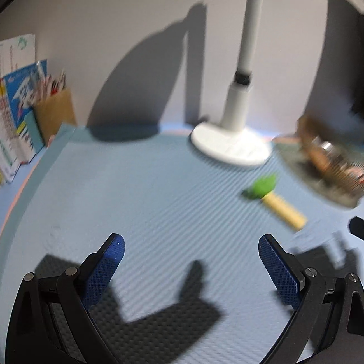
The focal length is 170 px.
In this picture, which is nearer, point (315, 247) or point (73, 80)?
point (315, 247)

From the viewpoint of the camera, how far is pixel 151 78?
312 mm

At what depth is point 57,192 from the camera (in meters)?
0.207

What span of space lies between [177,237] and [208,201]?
0.065 m

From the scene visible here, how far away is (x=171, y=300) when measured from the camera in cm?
12.9

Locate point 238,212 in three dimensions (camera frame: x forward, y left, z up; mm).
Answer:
(205, -70, -38)

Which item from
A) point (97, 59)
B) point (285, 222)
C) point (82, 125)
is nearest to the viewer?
point (285, 222)

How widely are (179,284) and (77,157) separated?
0.260m

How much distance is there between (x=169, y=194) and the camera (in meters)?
0.222

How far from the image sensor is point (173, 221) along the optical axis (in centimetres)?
19.2

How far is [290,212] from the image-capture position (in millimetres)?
193

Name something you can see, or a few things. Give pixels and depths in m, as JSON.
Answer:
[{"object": "brown pen holder", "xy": [52, 112], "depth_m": 0.255}]

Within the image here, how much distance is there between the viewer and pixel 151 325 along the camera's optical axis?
0.109 metres

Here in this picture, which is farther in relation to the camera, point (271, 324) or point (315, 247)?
point (315, 247)

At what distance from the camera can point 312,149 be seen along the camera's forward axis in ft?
0.839

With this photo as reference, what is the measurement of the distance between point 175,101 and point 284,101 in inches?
10.60

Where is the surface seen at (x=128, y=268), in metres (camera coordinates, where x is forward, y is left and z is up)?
(0.148, 0.054, -0.085)

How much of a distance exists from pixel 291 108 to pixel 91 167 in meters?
0.473
